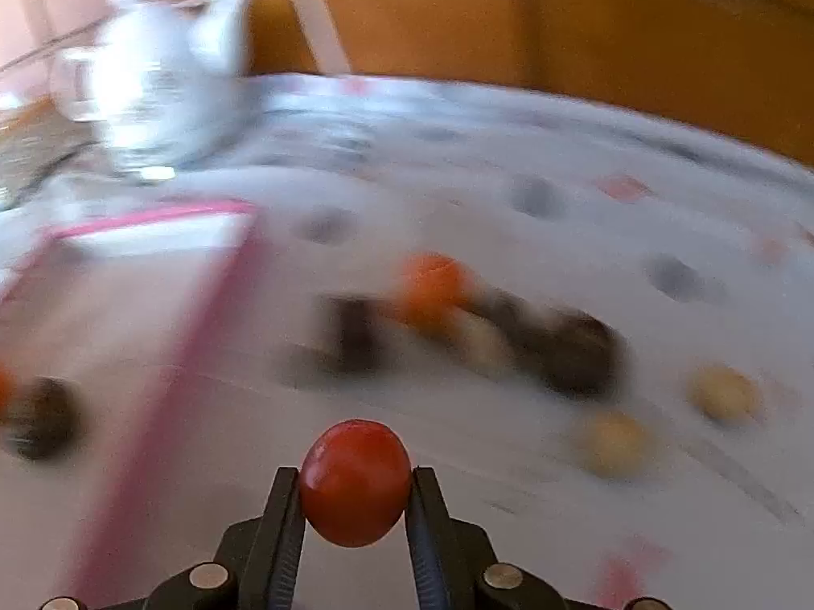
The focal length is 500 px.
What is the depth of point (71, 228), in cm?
33.2
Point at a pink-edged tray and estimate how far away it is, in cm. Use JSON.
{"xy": [112, 309], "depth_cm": 29.0}
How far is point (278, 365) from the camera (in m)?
0.235
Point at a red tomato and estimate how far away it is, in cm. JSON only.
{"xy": [353, 483], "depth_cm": 10.7}
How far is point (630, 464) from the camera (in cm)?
16.7
